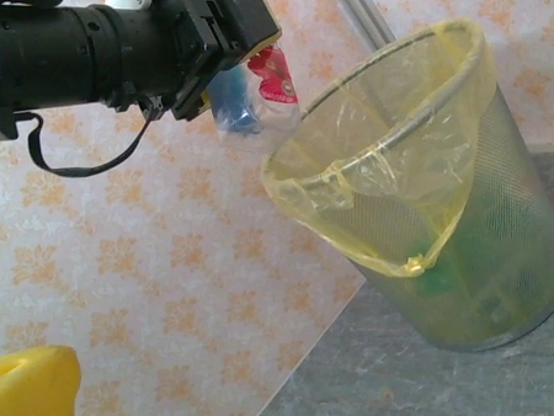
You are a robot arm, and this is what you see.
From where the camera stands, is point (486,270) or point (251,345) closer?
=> point (486,270)
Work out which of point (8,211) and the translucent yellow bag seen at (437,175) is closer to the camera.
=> translucent yellow bag seen at (437,175)
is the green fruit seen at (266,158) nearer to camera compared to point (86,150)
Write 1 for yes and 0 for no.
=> Green fruit not found
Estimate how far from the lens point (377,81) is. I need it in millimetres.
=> 592
